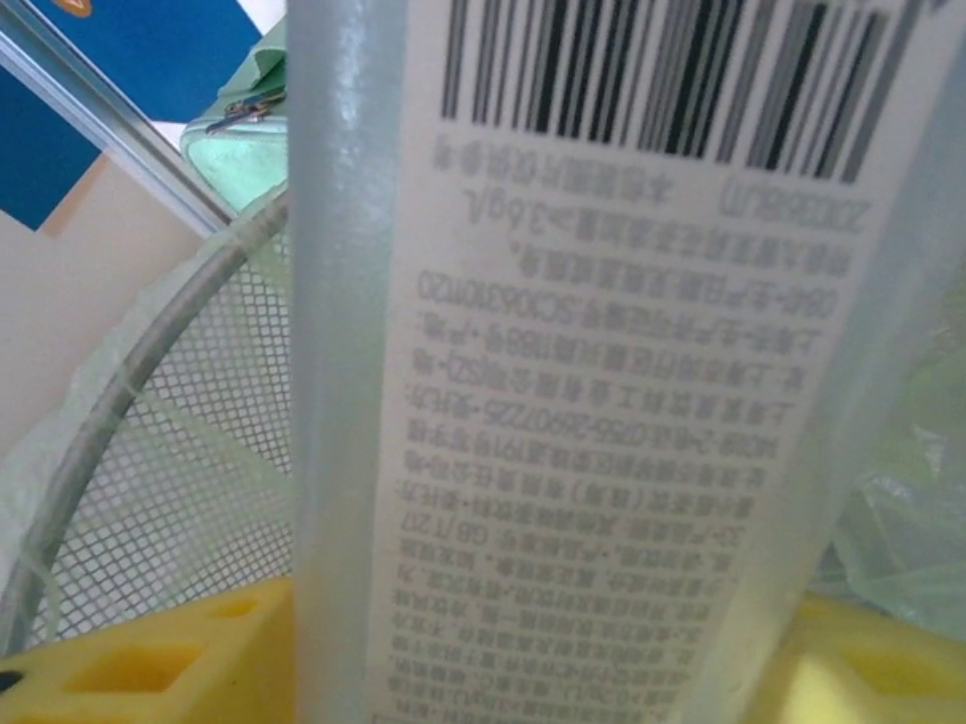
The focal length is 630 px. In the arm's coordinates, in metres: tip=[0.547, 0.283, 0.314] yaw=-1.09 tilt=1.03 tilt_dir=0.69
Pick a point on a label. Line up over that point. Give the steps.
Label: at (647, 192)
Going straight down, the gripper lands at: (516, 608)
Offset right in the image ~ 0.029 m
Offset up in the image ~ 0.019 m
Image right, in the arm's axes = (cos(yaw), sin(yaw)) = (cos(-1.09), sin(-1.09)) = (0.462, -0.887)
Image up, in the arm's axes = (-sin(yaw), cos(yaw)) = (0.887, 0.462)
Move = offset right * image right + offset up * image up = 0.029 * (0.462, -0.887) + 0.019 * (0.887, 0.462) = (0.030, -0.017) m
Target = tip + move = (0.547, 0.283) + (0.030, -0.017) = (0.577, 0.266) m
Length of the move = sqrt(0.030**2 + (-0.017)**2) = 0.034 m
Lined up to begin with (within 0.02 m)? 0.034 >= 0.02, so no
